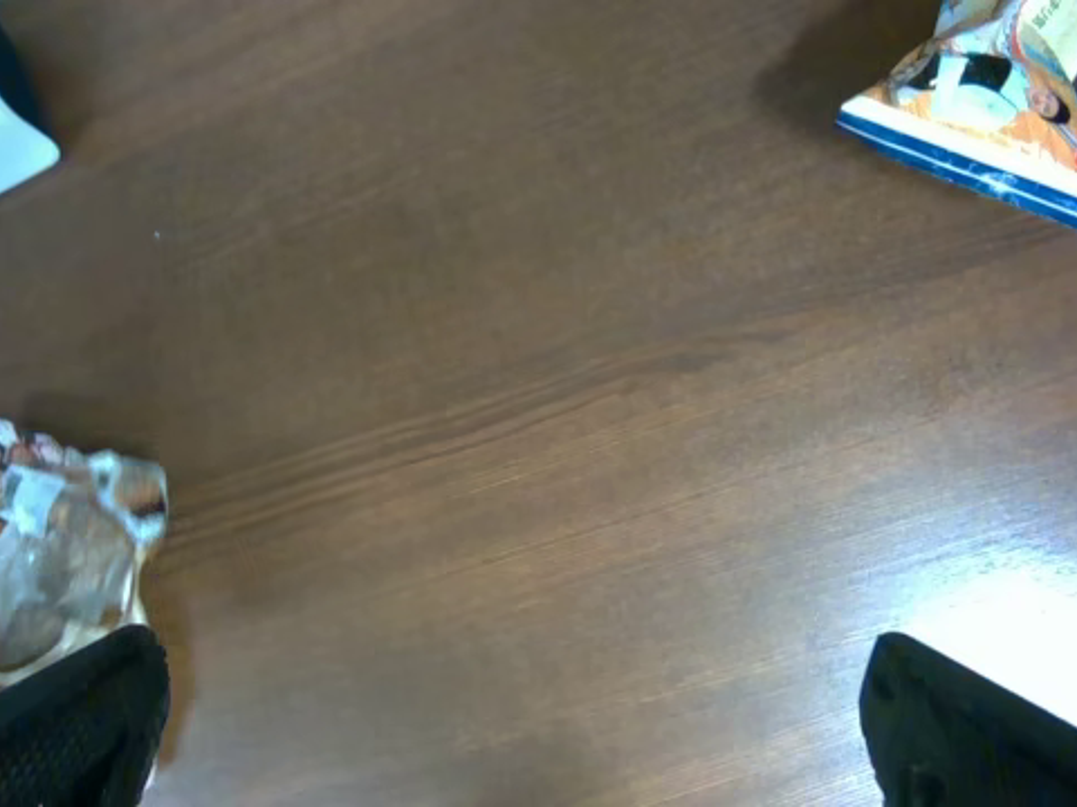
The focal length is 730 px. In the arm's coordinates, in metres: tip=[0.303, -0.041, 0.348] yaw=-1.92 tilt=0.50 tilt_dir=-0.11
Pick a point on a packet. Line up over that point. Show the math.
Packet: pixel (970, 115)
Spot straight below the gripper: (590, 493)
Gap right in the image ≈ 0.193 m
Gap up in the image ≈ 0.195 m
Image right, in the arm's axes = (cos(yaw), sin(yaw)) = (cos(-1.92), sin(-1.92)) = (-0.342, -0.940)
Image up, in the arm's axes = (-sin(yaw), cos(yaw)) = (0.940, -0.342)
Move = gap right * image right + gap up * image up = 0.193 * (-0.342, -0.940) + 0.195 * (0.940, -0.342) = (0.117, -0.248) m
Goal = tip + move = (0.303, -0.041) + (0.117, -0.248) = (0.420, -0.289) m
Length of the move = sqrt(0.117^2 + (-0.248)^2) = 0.274 m
Lined up before moving (within 0.02 m)? 0.274 >= 0.02, so no
